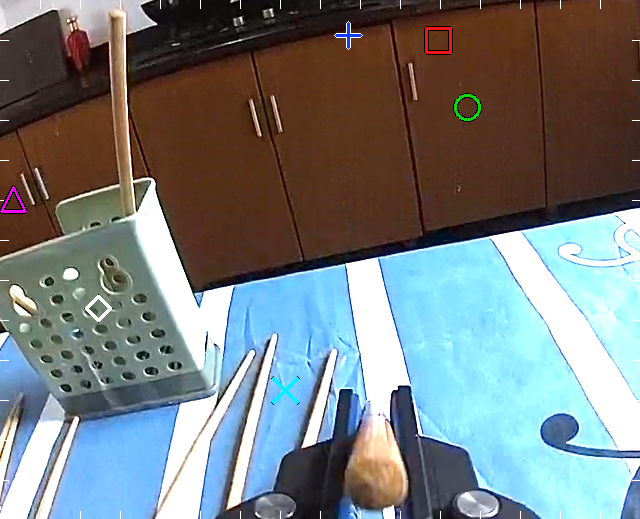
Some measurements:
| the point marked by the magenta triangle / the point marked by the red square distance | 1.4 meters |
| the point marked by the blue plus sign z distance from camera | 1.3 meters |
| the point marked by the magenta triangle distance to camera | 1.5 meters |
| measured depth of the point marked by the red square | 1.3 meters |
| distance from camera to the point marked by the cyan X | 0.3 meters |
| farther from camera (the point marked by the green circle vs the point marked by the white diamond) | the point marked by the green circle |
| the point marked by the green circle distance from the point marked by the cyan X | 1.2 meters |
